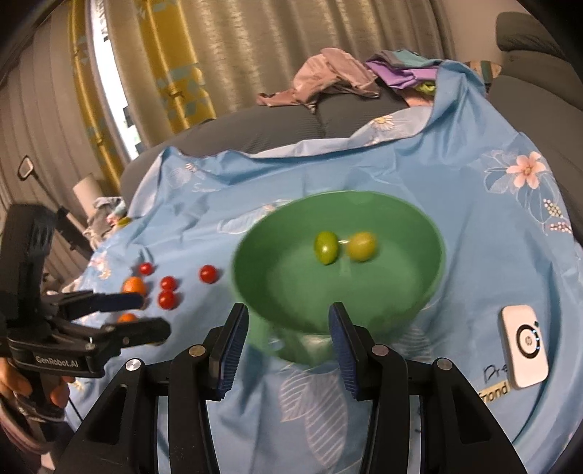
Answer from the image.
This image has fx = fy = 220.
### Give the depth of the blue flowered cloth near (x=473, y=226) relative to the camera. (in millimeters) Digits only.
262

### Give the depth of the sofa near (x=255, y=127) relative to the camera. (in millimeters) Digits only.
582

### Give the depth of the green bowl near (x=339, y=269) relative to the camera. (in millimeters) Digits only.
278

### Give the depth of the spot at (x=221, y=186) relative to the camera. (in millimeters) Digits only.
628

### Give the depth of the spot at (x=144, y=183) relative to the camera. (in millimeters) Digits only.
620

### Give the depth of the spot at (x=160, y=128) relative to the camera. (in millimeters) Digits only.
897

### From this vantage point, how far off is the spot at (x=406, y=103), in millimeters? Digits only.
494

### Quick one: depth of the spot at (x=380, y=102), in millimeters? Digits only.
506

